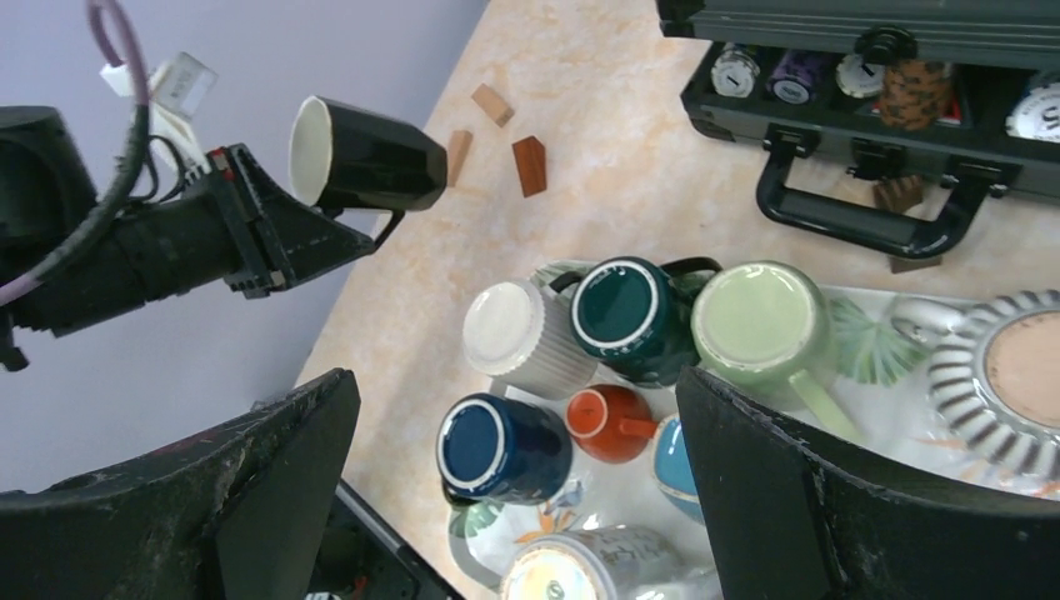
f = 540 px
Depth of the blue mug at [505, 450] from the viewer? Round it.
41 centimeters
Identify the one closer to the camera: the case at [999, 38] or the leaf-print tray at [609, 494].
The case
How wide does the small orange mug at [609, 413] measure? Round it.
7 centimeters
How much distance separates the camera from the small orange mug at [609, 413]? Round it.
41 centimeters
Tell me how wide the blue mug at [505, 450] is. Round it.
8 centimeters
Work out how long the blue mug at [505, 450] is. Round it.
11 centimeters
